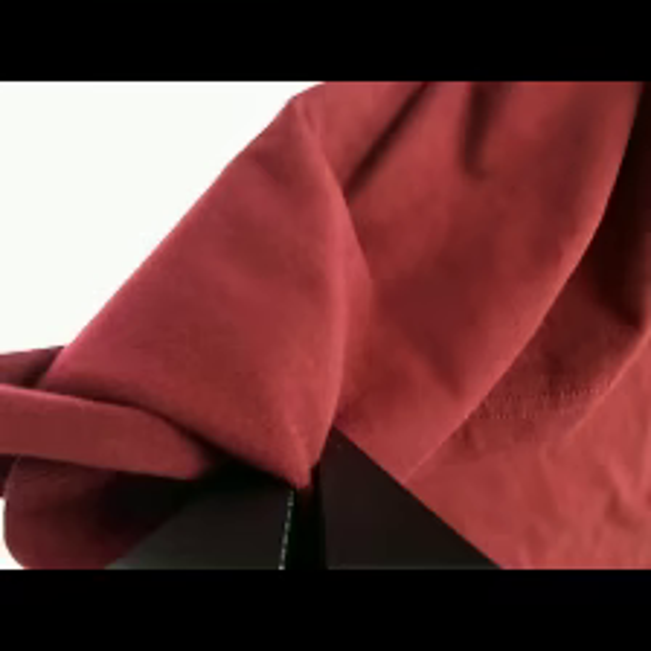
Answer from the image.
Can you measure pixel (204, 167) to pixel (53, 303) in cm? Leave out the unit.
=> 5.3
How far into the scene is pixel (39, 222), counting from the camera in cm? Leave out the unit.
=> 16.6
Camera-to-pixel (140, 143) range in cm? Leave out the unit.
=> 17.5
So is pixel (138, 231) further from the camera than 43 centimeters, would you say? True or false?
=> False
